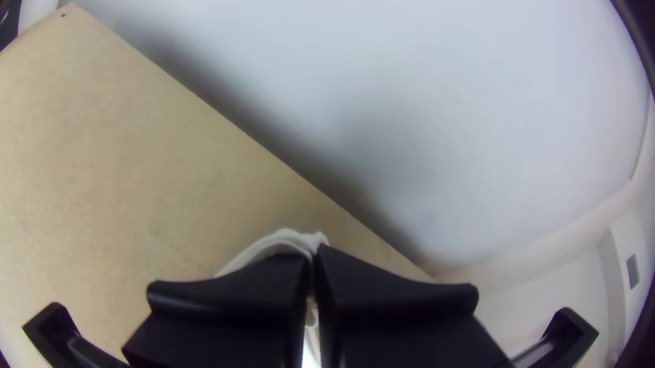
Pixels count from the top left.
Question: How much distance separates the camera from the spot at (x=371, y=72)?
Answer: 34.8 cm

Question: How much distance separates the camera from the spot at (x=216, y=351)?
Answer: 3.5 cm

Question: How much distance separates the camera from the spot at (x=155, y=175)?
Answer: 15.1 cm

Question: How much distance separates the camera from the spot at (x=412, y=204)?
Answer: 60.5 cm

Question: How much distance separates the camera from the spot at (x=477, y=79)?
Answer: 30.4 cm

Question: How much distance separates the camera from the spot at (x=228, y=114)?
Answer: 45.6 cm

